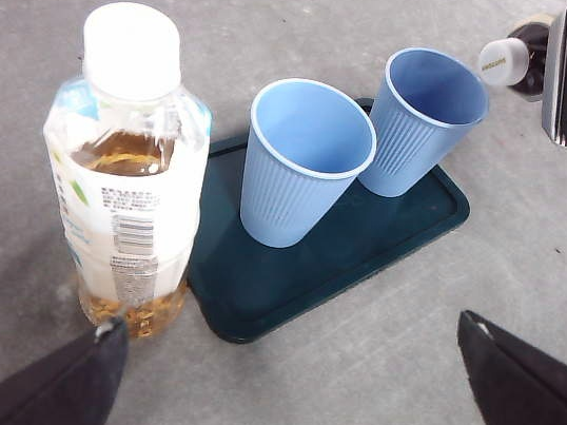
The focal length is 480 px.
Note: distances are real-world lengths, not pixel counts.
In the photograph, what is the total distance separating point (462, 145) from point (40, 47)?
1.352 feet

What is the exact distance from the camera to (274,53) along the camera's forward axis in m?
0.502

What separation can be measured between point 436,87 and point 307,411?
270mm

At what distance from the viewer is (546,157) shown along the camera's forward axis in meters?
0.522

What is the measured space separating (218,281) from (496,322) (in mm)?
229

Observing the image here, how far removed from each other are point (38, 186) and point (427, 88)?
312mm

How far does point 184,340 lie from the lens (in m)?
0.320

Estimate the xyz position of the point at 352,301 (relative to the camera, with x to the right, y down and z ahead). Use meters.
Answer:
(0.053, 0.068, 0.366)

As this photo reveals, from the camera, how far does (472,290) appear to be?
399mm

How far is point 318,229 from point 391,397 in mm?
136

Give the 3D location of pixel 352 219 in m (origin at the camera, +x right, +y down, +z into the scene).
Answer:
(0.059, 0.006, 0.405)

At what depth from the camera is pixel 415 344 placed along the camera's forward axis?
35.9 cm

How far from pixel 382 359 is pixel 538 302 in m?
0.164

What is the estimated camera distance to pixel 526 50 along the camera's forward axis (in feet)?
0.880

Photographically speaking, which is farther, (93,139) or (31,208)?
(31,208)

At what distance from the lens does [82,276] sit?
26.7 cm

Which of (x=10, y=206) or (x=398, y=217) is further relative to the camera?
(x=398, y=217)

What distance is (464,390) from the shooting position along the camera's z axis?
0.349 m

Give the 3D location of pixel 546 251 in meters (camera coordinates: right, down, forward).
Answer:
(0.247, 0.037, 0.445)

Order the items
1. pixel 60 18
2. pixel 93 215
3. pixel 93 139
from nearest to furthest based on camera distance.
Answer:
pixel 93 139 → pixel 93 215 → pixel 60 18

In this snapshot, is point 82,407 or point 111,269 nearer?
point 82,407

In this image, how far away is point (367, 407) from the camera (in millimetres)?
325

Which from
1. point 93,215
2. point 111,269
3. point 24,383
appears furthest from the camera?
point 111,269
